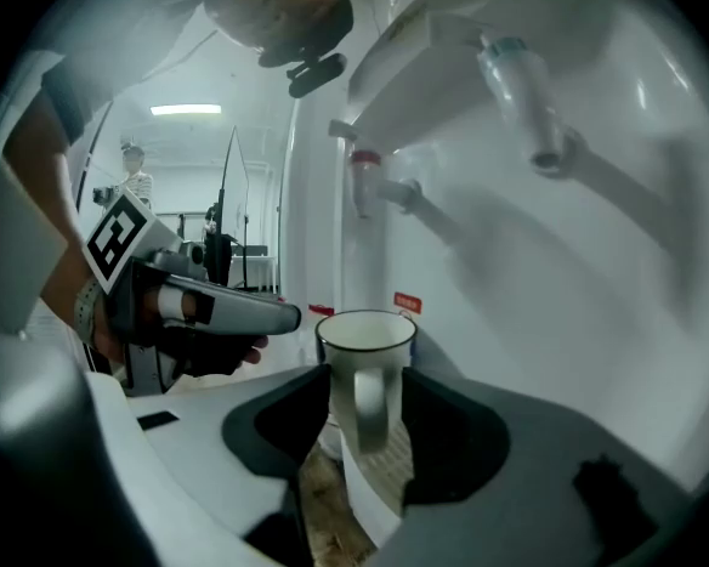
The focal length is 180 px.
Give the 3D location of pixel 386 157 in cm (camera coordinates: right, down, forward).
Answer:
(3.1, -12.4, 15.6)

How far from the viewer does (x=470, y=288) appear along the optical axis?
9.8 cm

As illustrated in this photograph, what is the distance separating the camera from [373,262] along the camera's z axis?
0.623ft

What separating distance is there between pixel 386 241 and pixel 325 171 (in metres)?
0.588

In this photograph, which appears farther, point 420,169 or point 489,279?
point 420,169

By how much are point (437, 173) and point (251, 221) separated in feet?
14.395

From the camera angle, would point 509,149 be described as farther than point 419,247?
No

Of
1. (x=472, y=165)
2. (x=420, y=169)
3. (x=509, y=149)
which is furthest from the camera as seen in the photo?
(x=420, y=169)

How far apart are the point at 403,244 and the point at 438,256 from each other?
0.038 meters

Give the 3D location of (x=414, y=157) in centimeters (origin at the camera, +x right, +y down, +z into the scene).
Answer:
(4.8, -10.3, 12.5)

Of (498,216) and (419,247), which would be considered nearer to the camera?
(498,216)

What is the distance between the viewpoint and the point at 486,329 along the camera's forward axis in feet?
0.294

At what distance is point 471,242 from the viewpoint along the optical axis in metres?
0.095

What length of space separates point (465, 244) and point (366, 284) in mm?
118

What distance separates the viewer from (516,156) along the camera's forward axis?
6.2 cm

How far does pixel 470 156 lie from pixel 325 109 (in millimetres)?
811

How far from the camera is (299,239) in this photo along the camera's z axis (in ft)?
2.063

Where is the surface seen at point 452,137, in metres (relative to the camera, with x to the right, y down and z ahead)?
(0.065, -0.099, 0.093)

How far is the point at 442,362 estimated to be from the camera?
0.119m

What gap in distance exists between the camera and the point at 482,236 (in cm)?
8.8

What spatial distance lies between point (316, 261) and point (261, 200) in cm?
393.8

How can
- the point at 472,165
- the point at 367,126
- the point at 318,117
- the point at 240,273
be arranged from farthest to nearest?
1. the point at 240,273
2. the point at 318,117
3. the point at 367,126
4. the point at 472,165

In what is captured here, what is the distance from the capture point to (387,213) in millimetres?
163
